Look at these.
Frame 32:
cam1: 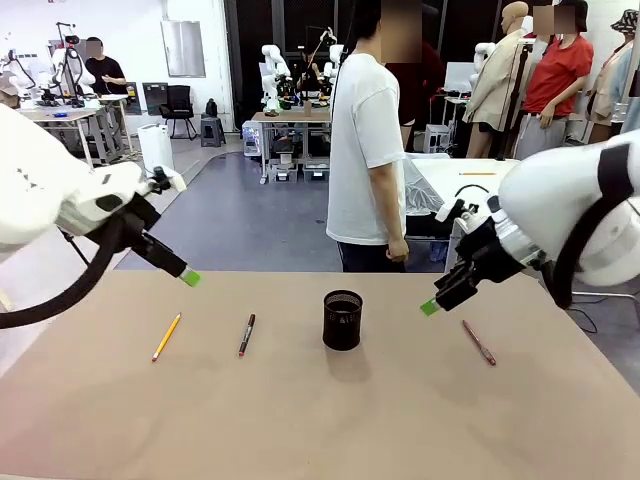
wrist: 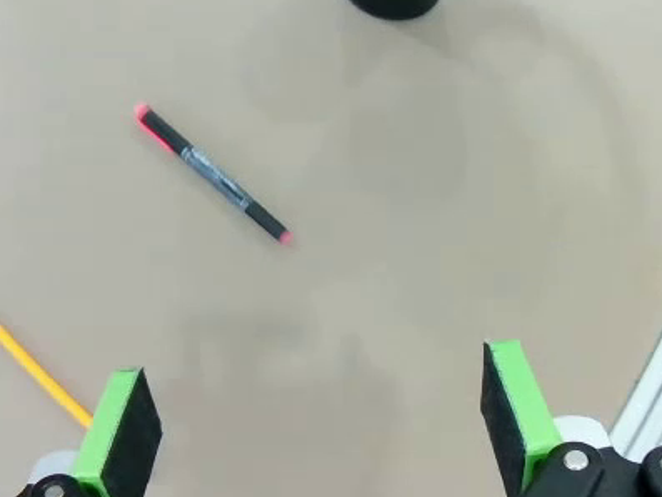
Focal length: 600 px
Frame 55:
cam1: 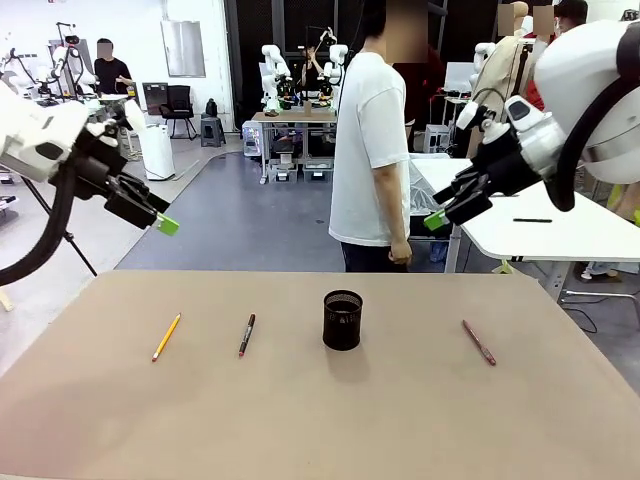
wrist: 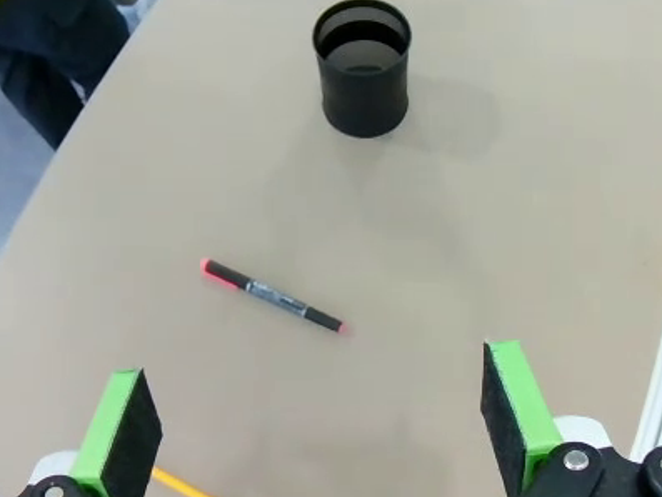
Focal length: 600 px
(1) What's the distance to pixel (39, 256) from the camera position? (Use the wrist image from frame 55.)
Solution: 54 centimetres
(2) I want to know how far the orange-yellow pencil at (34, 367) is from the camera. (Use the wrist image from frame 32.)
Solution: 36 centimetres
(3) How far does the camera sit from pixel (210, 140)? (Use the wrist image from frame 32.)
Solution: 40 centimetres
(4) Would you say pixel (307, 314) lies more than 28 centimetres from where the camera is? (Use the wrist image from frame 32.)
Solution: Yes
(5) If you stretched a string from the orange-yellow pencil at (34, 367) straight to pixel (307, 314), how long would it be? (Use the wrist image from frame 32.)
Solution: 18 centimetres
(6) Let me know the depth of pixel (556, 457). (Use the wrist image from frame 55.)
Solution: 10 centimetres
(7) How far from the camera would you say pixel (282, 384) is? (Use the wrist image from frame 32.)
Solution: 38 centimetres
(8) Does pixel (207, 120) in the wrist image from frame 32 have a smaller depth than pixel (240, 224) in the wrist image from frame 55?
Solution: Yes
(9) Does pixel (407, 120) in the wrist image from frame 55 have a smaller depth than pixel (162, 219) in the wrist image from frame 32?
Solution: No
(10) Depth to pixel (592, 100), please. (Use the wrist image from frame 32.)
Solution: 44 centimetres
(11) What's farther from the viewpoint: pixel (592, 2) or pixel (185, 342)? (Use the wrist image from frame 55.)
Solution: Pixel (592, 2)
